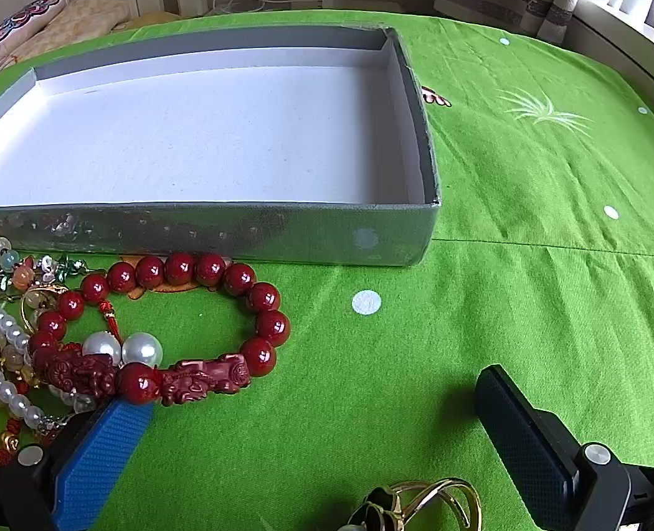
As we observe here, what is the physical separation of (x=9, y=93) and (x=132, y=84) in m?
0.110

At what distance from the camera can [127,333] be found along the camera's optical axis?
0.121 meters

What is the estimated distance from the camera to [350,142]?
0.591 feet

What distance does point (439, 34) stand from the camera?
29.2cm

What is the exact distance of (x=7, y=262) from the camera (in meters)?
0.121

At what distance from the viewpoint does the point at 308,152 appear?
0.176 meters

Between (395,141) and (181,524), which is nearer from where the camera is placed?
(181,524)

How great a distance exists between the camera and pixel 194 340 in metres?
0.121

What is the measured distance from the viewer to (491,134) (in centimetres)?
19.3

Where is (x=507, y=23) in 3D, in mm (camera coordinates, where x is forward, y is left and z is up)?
(545, -334, 442)

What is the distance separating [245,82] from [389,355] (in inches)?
7.52

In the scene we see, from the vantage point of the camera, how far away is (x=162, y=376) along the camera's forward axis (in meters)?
0.096

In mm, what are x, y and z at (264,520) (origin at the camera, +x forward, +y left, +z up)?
(88, 17, -70)

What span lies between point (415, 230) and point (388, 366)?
0.044 m

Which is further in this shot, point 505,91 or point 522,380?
point 505,91

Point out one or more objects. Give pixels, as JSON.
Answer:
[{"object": "red bead bracelet", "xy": [201, 330]}]

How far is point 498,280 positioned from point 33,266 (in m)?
0.190

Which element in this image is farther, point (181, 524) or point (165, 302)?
point (165, 302)
